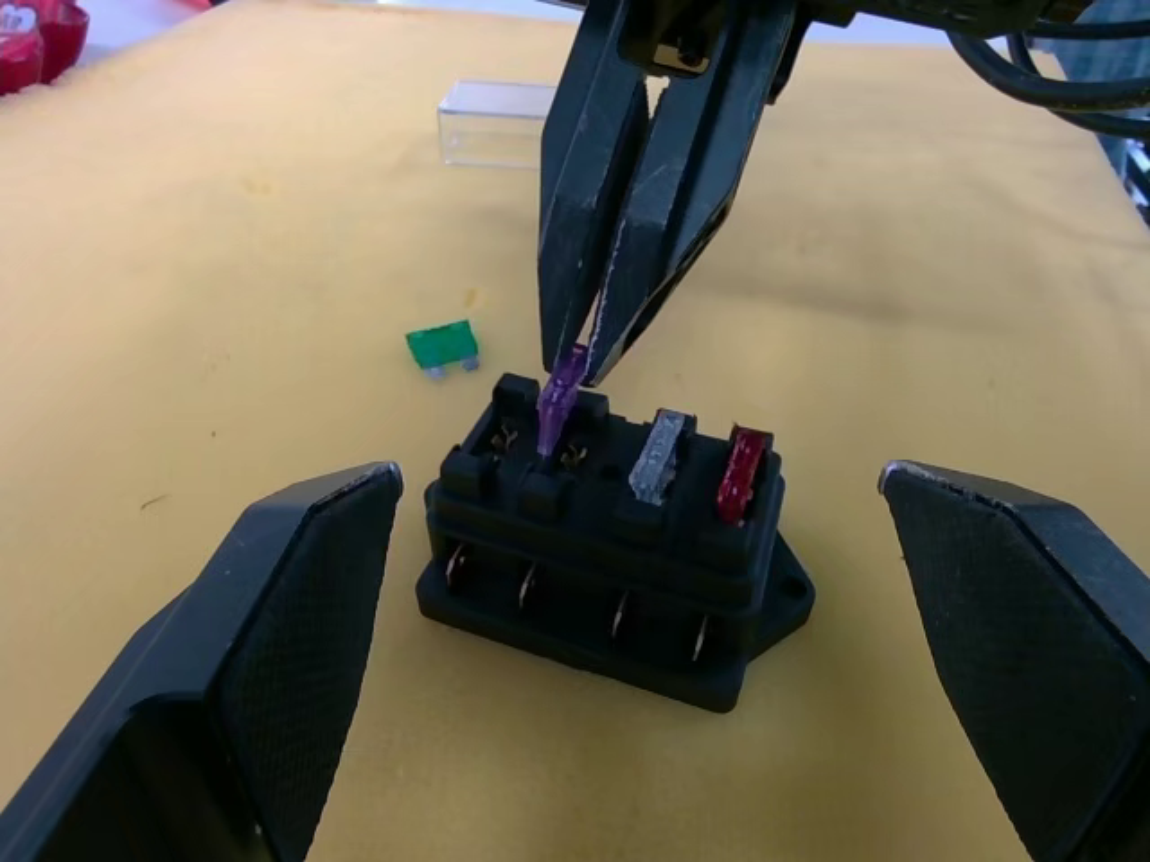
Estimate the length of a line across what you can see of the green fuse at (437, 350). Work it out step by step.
Actual size: about 1.8 cm
Edge pixels: (411, 357), (476, 342)
Size in the image = sqrt((476 - 411)^2 + (357 - 342)^2) = 67 px
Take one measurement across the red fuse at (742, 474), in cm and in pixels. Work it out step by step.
Actual size: about 1.8 cm
Edge pixels: (730, 524), (754, 430)
Size in the image = sqrt((754 - 730)^2 + (524 - 430)^2) = 97 px
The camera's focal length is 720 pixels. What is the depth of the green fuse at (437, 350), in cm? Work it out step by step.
Distance = focal length * actual size / size in the image = 720 * 1.8 / 67 = 19.3 cm
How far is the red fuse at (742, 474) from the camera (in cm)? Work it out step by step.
Distance = focal length * actual size / size in the image = 720 * 1.8 / 97 = 13.4 cm
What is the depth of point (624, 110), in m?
0.119
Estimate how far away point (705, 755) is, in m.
0.123
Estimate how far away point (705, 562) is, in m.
0.119
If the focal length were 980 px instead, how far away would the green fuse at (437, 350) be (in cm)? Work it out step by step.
Distance = focal length * actual size / size in the image = 980 * 1.8 / 67 = 26.3 cm
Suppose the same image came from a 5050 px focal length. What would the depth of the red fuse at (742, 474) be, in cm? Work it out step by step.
Distance = focal length * actual size / size in the image = 5050 * 1.8 / 97 = 93.7 cm
